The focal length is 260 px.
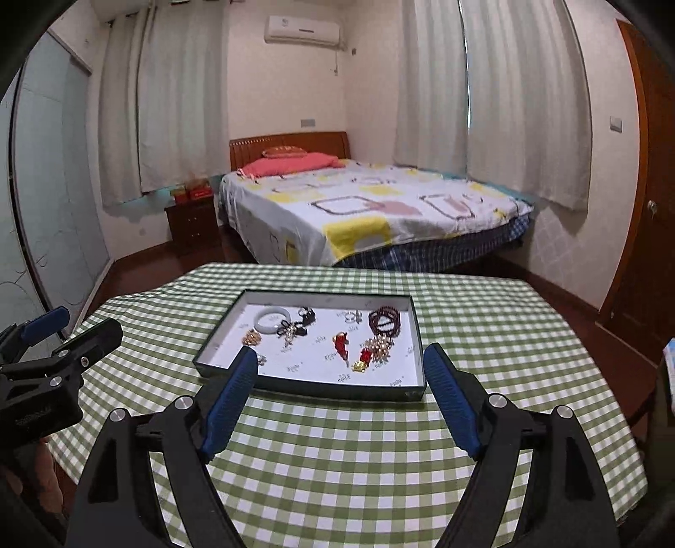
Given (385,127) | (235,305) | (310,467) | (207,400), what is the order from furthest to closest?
(385,127), (235,305), (310,467), (207,400)

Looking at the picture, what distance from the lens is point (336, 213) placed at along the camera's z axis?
2.705 feet

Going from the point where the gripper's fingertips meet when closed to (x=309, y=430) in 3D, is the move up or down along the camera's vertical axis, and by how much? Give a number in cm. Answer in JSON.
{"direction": "down", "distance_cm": 14.4}

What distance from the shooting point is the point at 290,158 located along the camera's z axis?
84.33 inches

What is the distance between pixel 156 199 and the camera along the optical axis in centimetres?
194.7

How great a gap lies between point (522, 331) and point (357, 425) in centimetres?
35.8

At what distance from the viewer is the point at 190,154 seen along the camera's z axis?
1.918 meters

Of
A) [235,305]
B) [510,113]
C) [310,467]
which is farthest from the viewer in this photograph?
[510,113]

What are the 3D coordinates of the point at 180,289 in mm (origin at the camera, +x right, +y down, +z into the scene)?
(-427, 19, 594)

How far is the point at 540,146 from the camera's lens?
1055 mm

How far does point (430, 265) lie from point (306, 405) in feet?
2.563

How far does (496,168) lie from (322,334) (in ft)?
5.435

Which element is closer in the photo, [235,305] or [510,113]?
[235,305]

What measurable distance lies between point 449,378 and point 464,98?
6.719ft

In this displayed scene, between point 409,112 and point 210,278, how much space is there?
2.088 meters

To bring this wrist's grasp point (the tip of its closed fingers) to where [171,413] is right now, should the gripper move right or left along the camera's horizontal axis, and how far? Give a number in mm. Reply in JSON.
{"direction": "left", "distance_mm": 59}

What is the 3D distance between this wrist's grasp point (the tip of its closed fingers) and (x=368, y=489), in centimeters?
20.0

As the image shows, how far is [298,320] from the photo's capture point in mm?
465

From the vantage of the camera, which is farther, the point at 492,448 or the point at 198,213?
the point at 198,213

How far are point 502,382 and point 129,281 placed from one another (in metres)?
2.466

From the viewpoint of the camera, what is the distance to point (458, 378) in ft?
0.292

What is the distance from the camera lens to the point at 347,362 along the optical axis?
14.75 inches

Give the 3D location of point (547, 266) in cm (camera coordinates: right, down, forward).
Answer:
(137.3, -10.6, 131.7)

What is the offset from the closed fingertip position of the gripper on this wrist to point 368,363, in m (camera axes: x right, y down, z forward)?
(0.039, 0.083, 0.239)

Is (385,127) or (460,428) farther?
(385,127)

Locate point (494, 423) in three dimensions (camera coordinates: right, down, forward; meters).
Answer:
(0.050, 0.046, 0.065)

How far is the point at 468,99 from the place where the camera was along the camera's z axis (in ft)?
4.462
